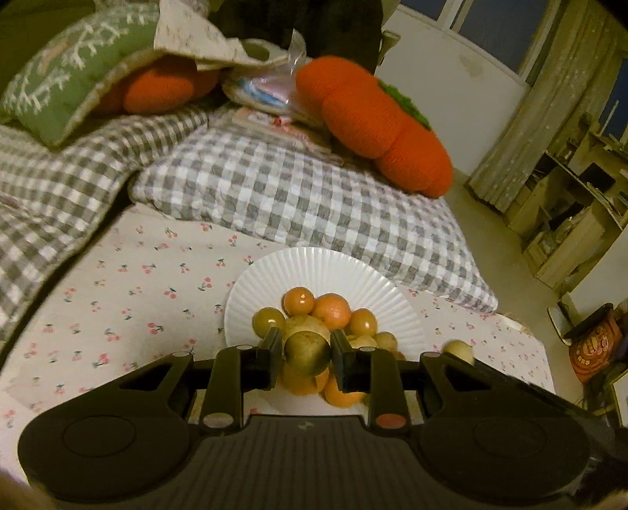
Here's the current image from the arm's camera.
Q: Of the bed sheet at (130, 298) and the green fruit at (307, 353), which is a longer way from the camera? Tell me briefly.
A: It's the bed sheet.
Q: Depth of the plate at (334, 271) from the viewer? Round it. Tell me briefly.
A: 13 in from the camera.
Q: Looking at this photo, what's the depth of the spot at pixel (287, 305)? Round it. Tell me briefly.
A: 11 in.
Q: Determine whether the spot at pixel (506, 292) or the checked pillow at (298, 196) is closer to the camera. Tell me briefly.
A: The checked pillow at (298, 196) sits closer.
